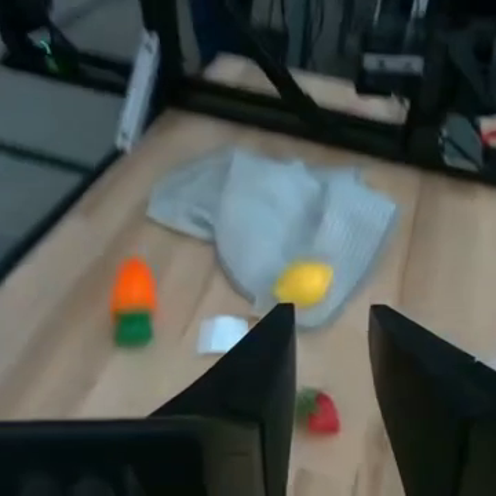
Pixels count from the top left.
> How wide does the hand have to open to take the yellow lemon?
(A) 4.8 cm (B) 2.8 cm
(A)
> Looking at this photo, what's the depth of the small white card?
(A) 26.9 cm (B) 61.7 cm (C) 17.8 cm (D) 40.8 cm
(D)
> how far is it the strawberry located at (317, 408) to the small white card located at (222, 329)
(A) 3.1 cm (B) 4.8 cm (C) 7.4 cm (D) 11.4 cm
(D)
